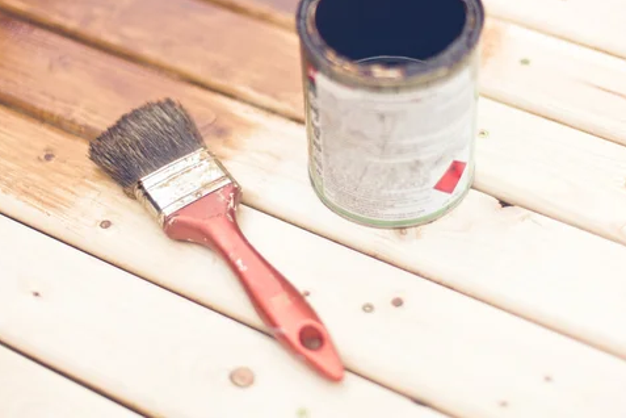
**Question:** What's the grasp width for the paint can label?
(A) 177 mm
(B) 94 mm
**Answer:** B

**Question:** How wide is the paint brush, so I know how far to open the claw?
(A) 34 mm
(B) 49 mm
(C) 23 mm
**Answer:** B

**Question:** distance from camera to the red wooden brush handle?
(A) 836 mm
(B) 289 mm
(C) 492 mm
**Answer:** A

